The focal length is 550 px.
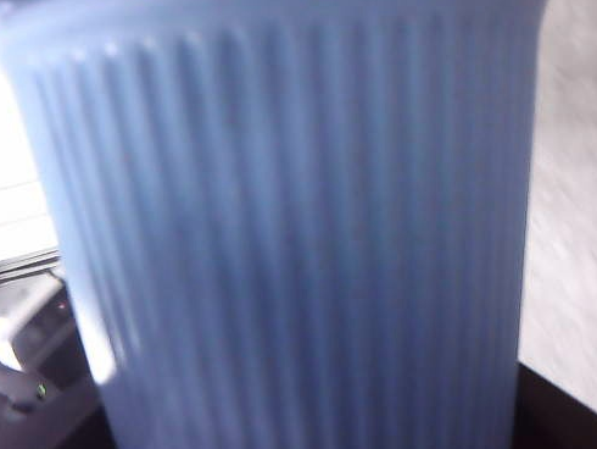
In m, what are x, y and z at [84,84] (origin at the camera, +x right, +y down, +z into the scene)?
(-0.023, -0.015, 0.061)

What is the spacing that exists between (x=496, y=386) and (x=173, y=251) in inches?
2.01

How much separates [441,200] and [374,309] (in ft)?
0.050

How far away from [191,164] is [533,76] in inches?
1.80

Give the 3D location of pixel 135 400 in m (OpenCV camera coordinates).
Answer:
(-0.022, 0.024, 0.076)

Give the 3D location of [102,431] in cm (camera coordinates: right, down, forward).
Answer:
(-3.2, 3.4, 9.2)

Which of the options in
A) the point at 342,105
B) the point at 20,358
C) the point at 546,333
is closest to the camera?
the point at 342,105

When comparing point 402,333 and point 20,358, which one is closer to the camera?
point 402,333

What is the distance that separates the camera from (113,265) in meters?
0.069

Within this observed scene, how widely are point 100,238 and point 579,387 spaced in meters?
0.362

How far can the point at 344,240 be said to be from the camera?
0.063m

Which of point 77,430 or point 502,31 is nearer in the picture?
point 502,31

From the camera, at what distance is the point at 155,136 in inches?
2.37

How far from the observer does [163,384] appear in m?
0.072

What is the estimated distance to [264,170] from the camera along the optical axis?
0.198 ft

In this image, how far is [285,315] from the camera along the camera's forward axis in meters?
0.065

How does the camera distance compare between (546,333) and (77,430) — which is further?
(546,333)

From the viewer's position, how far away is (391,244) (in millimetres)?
64

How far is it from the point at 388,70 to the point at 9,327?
0.309m

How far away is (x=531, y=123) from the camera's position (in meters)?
0.075

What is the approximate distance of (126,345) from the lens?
0.239 feet

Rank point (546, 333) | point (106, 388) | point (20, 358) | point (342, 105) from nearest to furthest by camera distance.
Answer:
point (342, 105) < point (106, 388) < point (20, 358) < point (546, 333)

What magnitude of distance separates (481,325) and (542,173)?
0.914 feet
